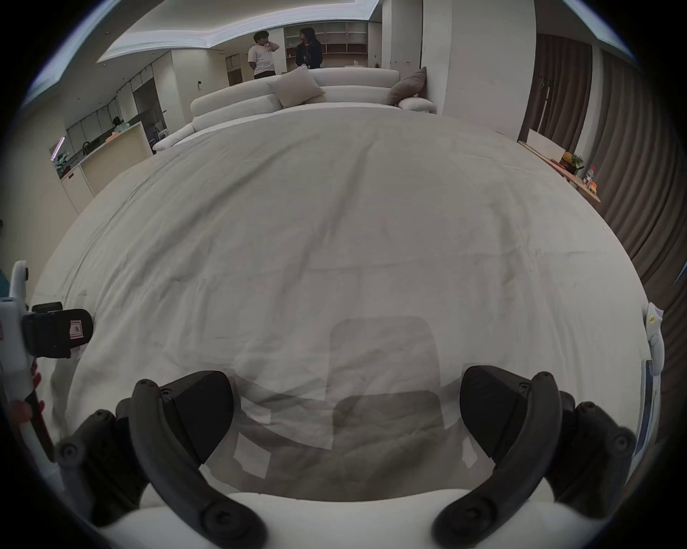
From the camera's point of view, which is nearer: the surface at <235, 345> or the surface at <491, 212>?
1. the surface at <235, 345> 2. the surface at <491, 212>
-> 1
From the camera's point of view, which is nearer: the surface at <379, 360> or the surface at <319, 252>?
1. the surface at <319, 252> 2. the surface at <379, 360>
-> 2
From the camera's point of view, which is nearer: the surface at <279, 150> or the surface at <376, 118>?
1. the surface at <279, 150> 2. the surface at <376, 118>
-> 1
In this picture, how far from the camera is the surface at <205, 251>?
1. 122 millimeters 2. 180 millimeters
-> 1
how far is the surface at <379, 360> from the surface at <235, 345> in real life
1. 106 millimeters 2. 71 millimeters
-> 2
